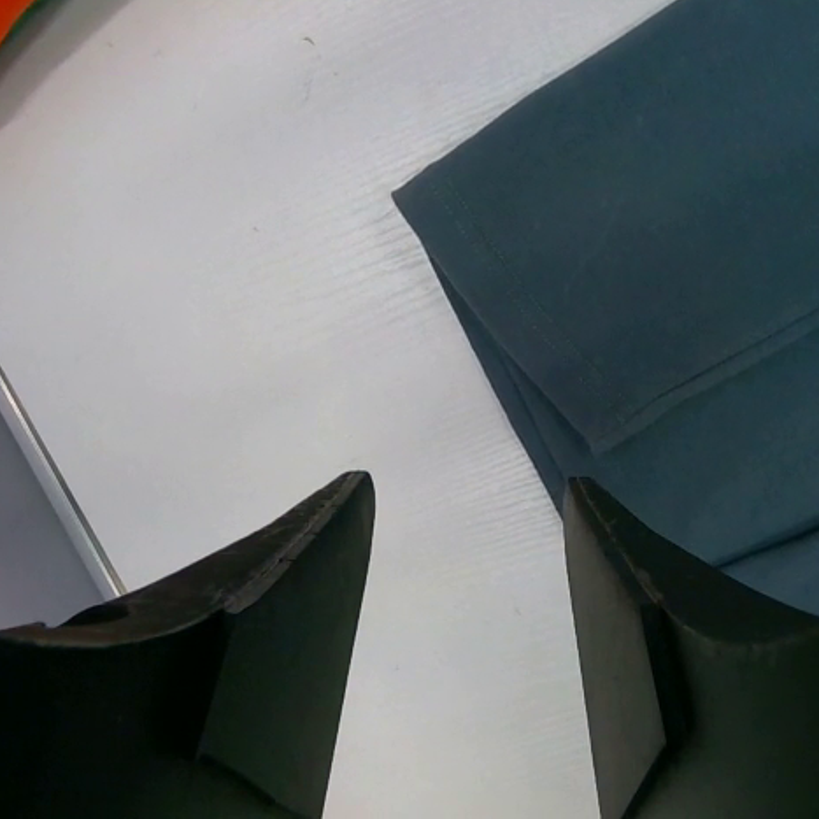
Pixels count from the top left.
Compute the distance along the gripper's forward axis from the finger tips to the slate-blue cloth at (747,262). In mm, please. 117mm
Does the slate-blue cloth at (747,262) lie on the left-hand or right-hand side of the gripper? right
